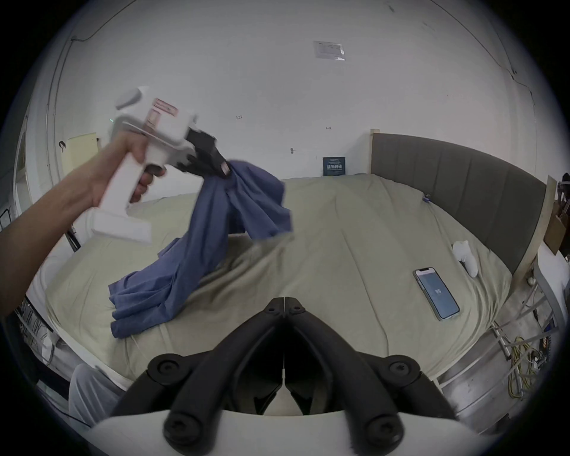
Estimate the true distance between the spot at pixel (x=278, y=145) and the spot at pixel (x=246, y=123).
0.273 meters
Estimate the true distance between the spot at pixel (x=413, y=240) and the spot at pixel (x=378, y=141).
0.833 meters
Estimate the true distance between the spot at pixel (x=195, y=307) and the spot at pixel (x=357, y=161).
1.333 meters
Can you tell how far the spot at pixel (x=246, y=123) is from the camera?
0.989 meters
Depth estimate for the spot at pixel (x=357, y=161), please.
1.161 meters
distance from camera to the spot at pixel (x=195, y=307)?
0.294 meters
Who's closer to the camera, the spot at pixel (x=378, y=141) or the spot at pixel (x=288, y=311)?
the spot at pixel (x=288, y=311)
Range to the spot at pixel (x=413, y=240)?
0.410 meters
